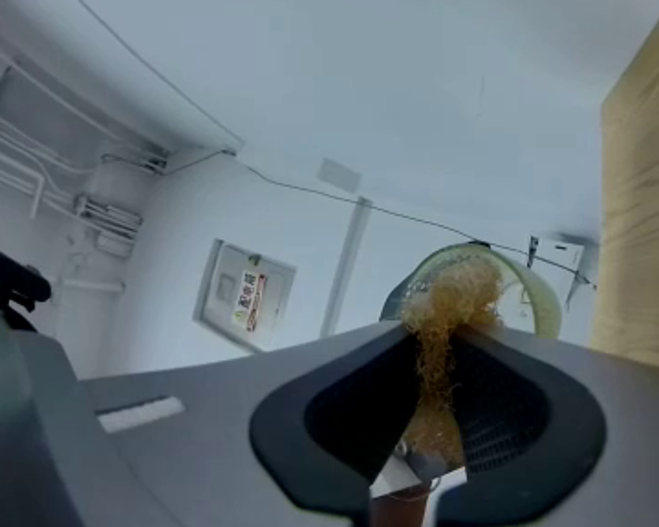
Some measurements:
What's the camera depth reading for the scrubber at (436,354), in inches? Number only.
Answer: 4.1
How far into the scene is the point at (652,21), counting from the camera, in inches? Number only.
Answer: 3.7
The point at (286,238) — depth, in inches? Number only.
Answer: 50.4
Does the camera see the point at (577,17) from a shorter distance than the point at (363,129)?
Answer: Yes
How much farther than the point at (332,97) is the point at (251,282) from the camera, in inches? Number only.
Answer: 30.0
